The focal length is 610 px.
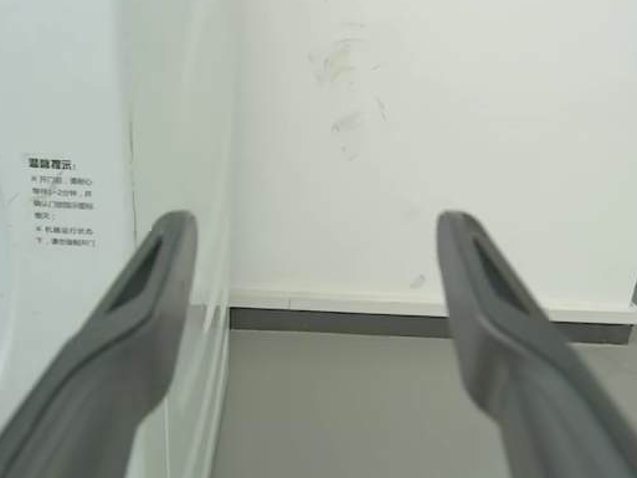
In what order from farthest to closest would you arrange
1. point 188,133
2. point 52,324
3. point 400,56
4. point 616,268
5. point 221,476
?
point 616,268 > point 400,56 > point 221,476 > point 188,133 > point 52,324

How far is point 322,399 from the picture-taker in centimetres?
93.2

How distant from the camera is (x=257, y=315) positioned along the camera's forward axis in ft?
3.468

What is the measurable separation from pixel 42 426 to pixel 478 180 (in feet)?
3.125

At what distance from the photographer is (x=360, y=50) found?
34.89 inches

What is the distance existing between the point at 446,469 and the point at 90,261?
65.2 centimetres

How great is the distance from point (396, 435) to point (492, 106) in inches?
19.80

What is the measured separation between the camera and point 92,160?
0.955 feet

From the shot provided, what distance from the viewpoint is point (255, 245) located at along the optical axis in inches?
40.02

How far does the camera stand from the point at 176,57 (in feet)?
1.277

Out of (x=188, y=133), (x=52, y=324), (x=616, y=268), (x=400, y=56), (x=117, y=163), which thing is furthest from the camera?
(x=616, y=268)

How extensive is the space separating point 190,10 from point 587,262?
0.841 m

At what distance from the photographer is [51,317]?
32.9 centimetres

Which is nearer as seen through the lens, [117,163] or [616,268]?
[117,163]

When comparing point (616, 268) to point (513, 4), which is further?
point (616, 268)

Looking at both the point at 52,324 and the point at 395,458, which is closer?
the point at 52,324

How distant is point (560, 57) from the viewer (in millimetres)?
893

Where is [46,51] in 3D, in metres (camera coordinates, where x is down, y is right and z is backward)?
(-0.085, -0.123, -0.268)

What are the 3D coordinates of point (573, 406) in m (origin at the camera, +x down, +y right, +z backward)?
(0.020, 0.030, -0.074)

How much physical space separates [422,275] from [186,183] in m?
0.654

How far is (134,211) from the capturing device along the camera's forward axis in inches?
12.09

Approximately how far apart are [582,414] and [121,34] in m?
0.255

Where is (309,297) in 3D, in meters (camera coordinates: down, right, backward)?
(0.099, -0.016, -1.050)
